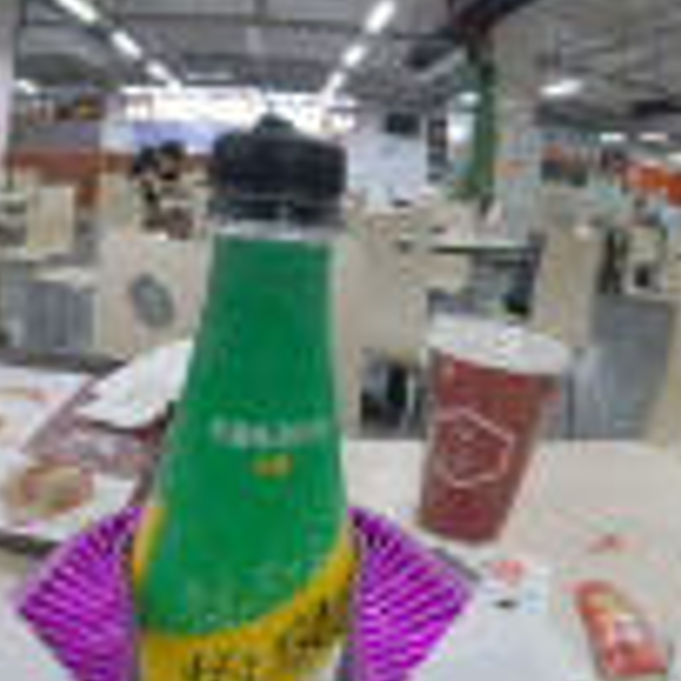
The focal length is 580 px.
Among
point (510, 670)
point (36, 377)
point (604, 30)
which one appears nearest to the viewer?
point (510, 670)

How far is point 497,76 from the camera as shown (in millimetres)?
5762

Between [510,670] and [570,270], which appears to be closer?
[510,670]

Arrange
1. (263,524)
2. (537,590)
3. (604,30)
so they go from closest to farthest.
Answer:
(263,524) → (537,590) → (604,30)

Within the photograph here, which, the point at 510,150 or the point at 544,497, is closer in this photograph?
the point at 544,497

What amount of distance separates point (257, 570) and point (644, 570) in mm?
312

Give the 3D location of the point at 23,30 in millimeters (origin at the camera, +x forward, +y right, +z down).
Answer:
(5878, -3947, -3971)

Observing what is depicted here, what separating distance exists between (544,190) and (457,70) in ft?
6.615

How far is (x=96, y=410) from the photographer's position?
42.6cm

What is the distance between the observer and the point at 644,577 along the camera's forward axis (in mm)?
306

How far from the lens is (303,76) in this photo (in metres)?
7.007

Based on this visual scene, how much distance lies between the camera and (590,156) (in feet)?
22.451

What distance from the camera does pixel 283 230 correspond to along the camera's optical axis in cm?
10.6

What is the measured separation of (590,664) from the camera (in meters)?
0.239

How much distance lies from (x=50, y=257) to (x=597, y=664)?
10.057ft

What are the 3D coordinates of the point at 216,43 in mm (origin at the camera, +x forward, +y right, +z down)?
(6594, -1469, -3758)

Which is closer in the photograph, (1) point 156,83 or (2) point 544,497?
(2) point 544,497

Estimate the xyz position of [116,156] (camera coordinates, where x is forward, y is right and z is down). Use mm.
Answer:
(6192, -2565, -2132)

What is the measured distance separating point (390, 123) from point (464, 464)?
739.1 centimetres

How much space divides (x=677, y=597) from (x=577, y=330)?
160.3 centimetres

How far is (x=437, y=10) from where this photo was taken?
20.336 ft

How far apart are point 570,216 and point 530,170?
70.3 cm

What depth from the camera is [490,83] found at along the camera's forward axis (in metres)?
5.859
